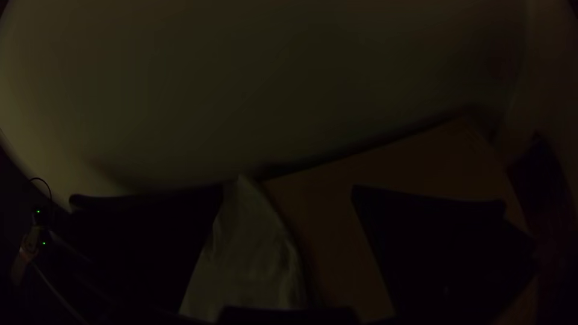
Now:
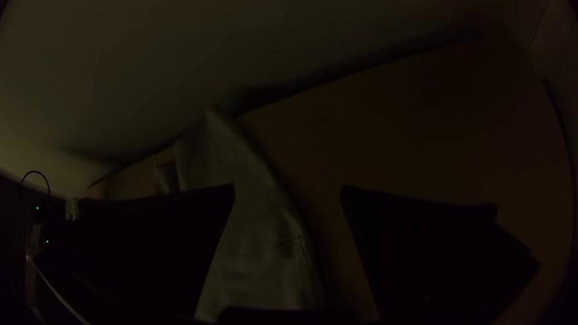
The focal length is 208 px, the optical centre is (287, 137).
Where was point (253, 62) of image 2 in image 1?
[275, 148]
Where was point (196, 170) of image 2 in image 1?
[227, 213]
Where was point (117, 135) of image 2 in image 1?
[161, 177]
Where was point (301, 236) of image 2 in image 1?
[295, 256]
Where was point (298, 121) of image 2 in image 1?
[300, 188]
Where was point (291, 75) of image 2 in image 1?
[299, 158]
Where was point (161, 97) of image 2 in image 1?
[208, 159]
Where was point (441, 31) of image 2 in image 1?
[407, 124]
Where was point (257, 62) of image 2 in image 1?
[278, 148]
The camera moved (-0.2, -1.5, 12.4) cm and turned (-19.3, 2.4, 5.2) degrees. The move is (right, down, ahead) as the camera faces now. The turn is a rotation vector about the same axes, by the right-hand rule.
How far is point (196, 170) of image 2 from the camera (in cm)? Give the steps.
Same point in image 1: (227, 213)
Lens distortion: too large to triangulate
Estimated depth ≈ 23.7 cm
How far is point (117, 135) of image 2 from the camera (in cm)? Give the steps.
Same point in image 1: (161, 177)
Lens distortion: too large to triangulate
Estimated depth ≈ 26.2 cm
